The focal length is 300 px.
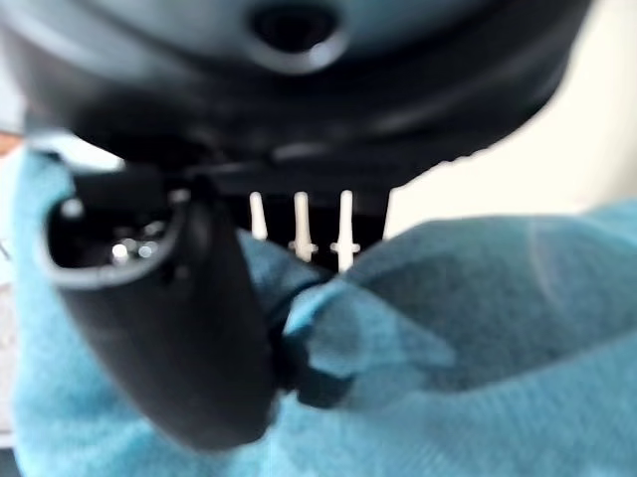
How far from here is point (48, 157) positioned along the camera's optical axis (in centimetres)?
9.4

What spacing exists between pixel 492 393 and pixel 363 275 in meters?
0.054

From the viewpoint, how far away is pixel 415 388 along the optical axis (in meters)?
0.098

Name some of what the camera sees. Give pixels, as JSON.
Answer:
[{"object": "cushion", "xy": [447, 327]}]

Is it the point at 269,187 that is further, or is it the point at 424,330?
the point at 424,330

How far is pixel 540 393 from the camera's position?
9.1cm

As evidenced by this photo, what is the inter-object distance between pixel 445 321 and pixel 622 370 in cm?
4.8

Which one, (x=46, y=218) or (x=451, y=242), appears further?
(x=451, y=242)

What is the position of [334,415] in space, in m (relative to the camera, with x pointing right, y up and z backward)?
(0.006, -0.055, -0.099)

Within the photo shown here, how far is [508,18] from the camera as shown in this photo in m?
0.044

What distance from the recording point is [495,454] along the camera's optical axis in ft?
0.293

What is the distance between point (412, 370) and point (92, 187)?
0.337 ft

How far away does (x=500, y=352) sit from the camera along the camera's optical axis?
0.324 feet

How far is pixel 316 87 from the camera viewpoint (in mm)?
51

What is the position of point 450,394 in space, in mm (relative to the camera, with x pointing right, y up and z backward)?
(42, -47, -96)

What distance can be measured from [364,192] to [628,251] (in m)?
0.100

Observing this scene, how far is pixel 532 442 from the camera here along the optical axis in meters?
0.087
